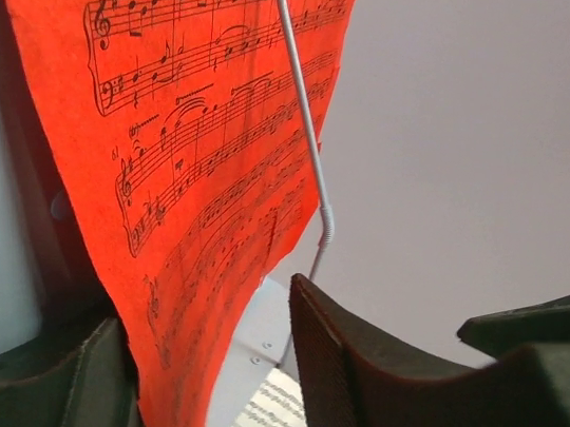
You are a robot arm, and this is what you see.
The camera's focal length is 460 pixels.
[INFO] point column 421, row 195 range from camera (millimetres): 657
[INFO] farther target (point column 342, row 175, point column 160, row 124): point column 342, row 175
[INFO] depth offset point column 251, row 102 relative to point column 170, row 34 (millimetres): 61
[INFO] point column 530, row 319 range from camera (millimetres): 250
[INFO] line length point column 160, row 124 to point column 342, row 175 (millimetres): 600
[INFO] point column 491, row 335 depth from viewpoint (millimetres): 253
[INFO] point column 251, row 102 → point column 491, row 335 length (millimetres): 181
